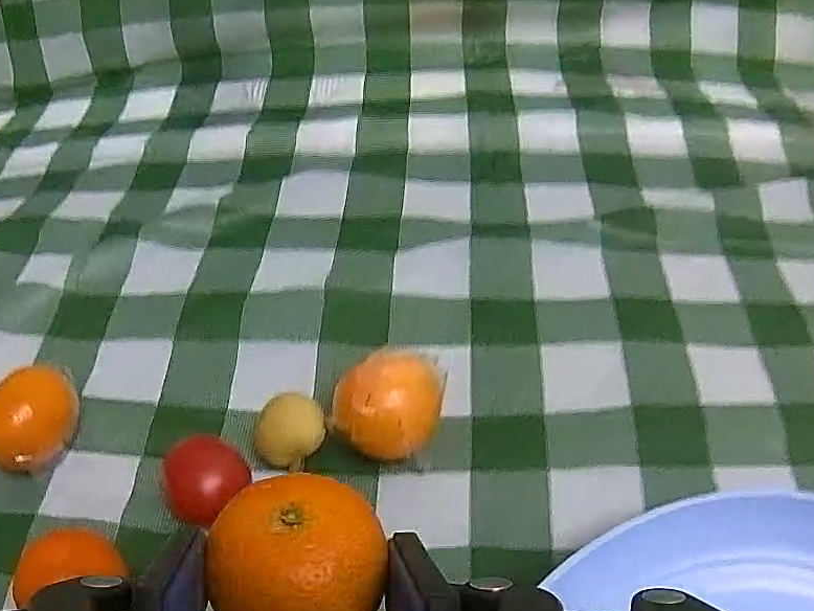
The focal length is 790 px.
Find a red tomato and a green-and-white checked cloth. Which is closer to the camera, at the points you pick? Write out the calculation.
Red tomato: at (202, 473), depth ≈ 26.5 cm
Green-and-white checked cloth: at (668, 47), depth ≈ 43.9 cm
Comparison: 26.5 < 43.9
Closer: red tomato
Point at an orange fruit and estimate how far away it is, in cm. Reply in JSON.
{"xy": [295, 552], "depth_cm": 12.8}
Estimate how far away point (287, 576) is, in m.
0.126
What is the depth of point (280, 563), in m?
0.127
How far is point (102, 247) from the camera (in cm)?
37.5
